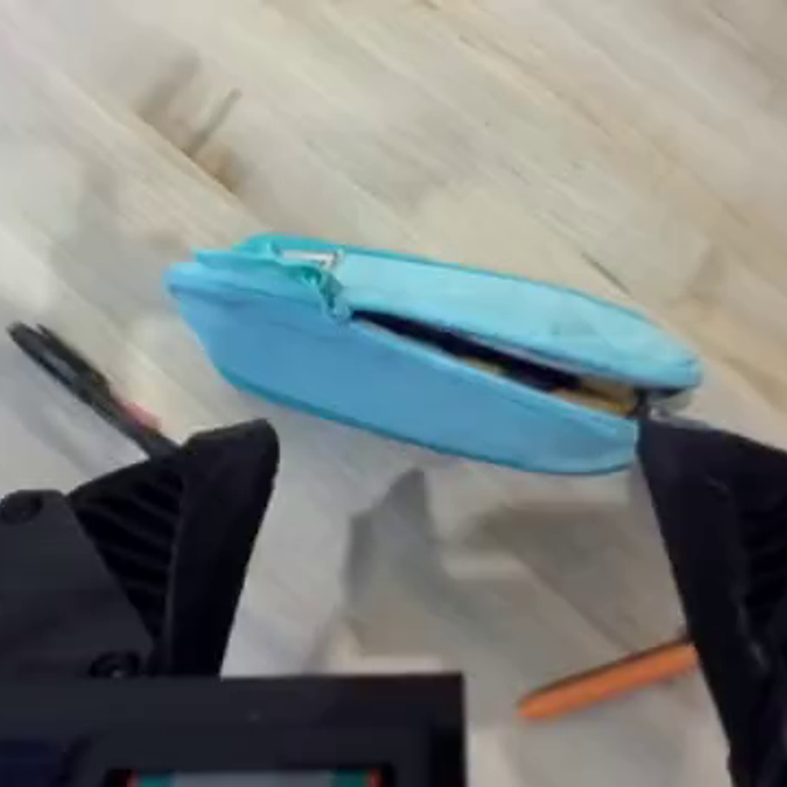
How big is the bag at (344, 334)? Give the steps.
True size ≈ 21.2 cm
Endpoints: (175, 297), (651, 402)
Apparent size = sqrt((651 - 175)^2 + (402 - 297)^2) = 487 px
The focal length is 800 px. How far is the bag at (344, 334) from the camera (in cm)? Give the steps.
Depth = focal length * true size / apparent size = 800 * 21.2 / 487 = 34.8 cm
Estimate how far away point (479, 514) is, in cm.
38.8
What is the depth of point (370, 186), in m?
0.41
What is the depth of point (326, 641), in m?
0.38
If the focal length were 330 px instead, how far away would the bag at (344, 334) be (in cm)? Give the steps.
Depth = focal length * true size / apparent size = 330 * 21.2 / 487 = 14.4 cm
